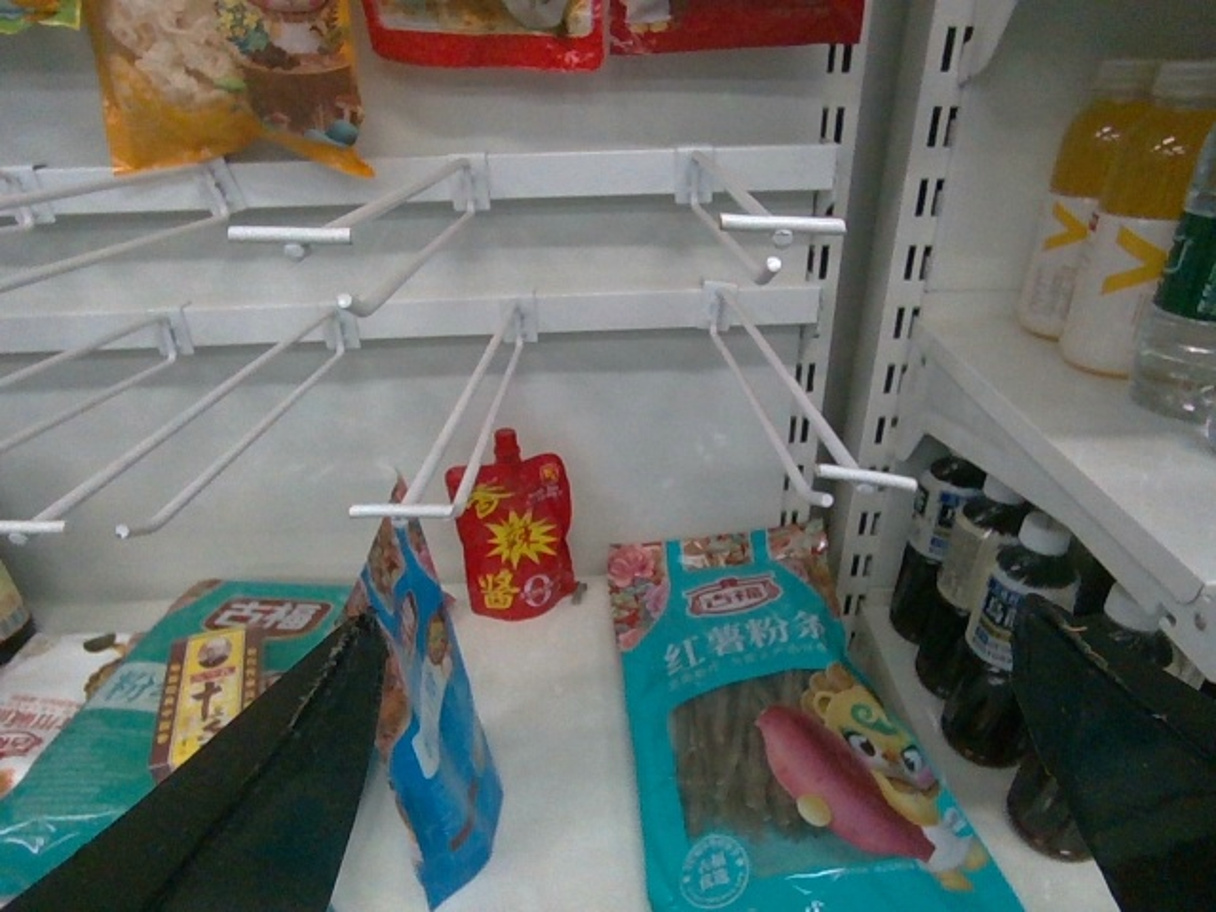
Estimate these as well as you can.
<question>check: width of the small red pouch @ (513, 527) < 200 mm? Yes or no?</question>
<answer>yes</answer>
<question>How far is the small red pouch @ (513, 527) from me, looking through this camera?</question>
<answer>633 mm</answer>
<question>Guess how far the teal snack bag @ (225, 637) is from the lens.</question>
<answer>539 mm</answer>
<question>Range to the teal packet @ (791, 798)?</question>
<answer>457 mm</answer>
